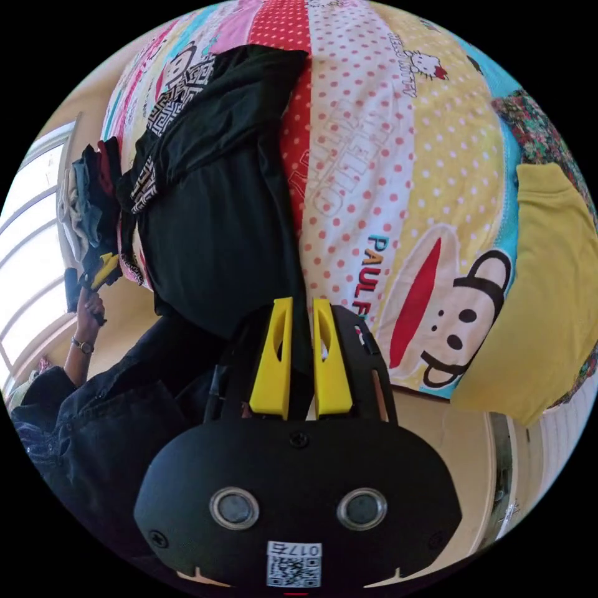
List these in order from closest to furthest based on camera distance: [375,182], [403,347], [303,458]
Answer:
[303,458] < [375,182] < [403,347]

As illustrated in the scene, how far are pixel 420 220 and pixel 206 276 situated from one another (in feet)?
0.886

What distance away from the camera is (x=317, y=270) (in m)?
0.177

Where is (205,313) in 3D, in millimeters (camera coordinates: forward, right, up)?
(275, -157, -16)

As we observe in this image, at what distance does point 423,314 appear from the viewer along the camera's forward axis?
0.498 ft

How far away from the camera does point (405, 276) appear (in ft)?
0.477

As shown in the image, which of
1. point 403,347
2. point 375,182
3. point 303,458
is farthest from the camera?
point 403,347

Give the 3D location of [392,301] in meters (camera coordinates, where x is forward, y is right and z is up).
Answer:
(0.161, 0.097, 0.003)

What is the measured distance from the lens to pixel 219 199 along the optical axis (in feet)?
0.584

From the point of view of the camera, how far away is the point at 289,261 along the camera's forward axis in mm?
177

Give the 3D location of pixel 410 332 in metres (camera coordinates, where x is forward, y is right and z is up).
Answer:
(0.164, 0.122, -0.030)

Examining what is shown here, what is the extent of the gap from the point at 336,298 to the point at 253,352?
0.124m

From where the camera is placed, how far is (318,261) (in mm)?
173

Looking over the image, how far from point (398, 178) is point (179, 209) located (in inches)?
11.51

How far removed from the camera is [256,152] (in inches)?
5.46

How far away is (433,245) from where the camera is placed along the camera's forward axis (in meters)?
0.122

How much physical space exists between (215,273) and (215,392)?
0.650 feet

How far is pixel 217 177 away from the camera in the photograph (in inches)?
6.53

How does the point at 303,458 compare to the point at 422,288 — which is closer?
the point at 303,458

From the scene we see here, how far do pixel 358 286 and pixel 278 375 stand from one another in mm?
129

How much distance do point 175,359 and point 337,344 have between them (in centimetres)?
35.9

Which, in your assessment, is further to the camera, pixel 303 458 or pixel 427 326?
pixel 427 326
